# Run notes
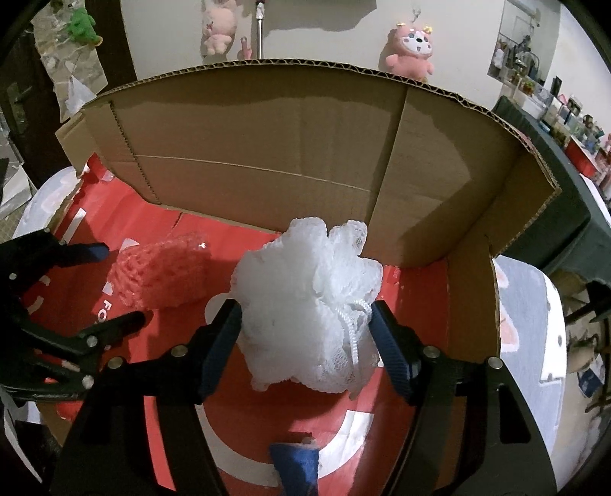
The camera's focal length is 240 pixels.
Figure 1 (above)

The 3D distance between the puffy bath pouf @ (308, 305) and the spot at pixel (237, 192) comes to 109 mm.
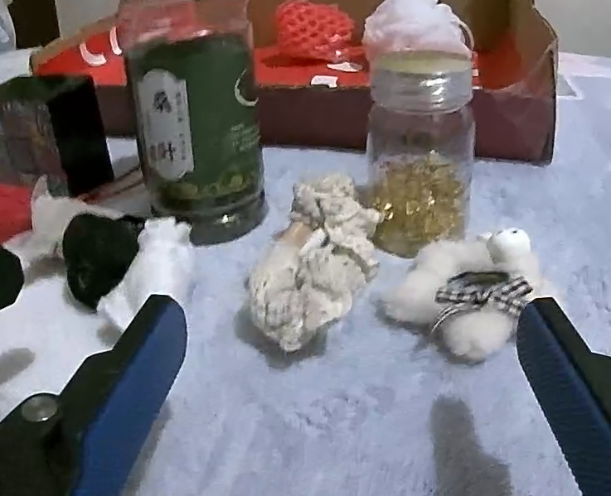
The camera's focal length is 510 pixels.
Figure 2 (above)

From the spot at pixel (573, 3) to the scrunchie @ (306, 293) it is 1354 mm.
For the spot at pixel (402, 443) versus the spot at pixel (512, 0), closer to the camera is the spot at pixel (402, 443).
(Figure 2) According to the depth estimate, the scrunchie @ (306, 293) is 157 mm from the camera.
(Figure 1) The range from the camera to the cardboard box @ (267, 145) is 128 mm.
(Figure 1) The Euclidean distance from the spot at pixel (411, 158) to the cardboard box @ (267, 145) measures 80 mm.
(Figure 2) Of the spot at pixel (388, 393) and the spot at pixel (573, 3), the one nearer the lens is the spot at pixel (388, 393).
